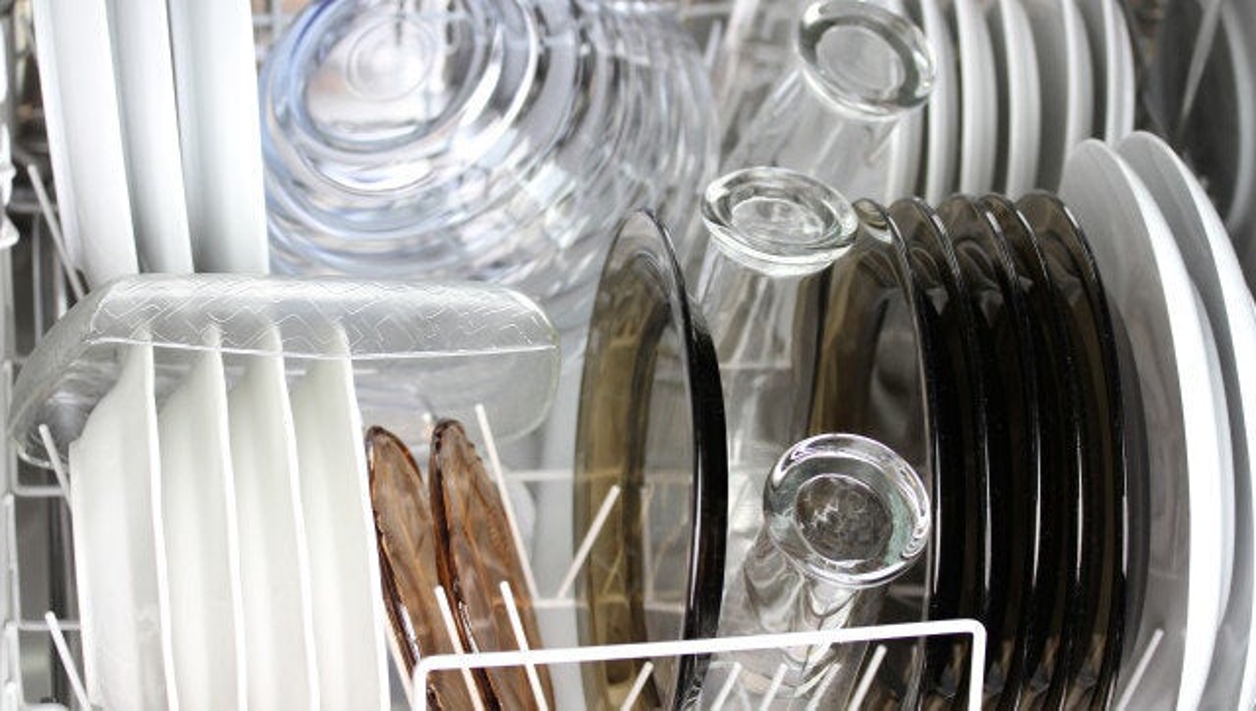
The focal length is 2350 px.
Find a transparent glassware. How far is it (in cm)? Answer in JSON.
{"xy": [764, 317], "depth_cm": 91.3}
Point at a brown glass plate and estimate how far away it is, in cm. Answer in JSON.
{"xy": [1001, 425], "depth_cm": 82.8}
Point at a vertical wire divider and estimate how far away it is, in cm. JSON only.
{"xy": [505, 497], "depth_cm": 86.4}
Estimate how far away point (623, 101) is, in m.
1.013
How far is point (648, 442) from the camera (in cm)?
87.7
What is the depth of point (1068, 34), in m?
0.972
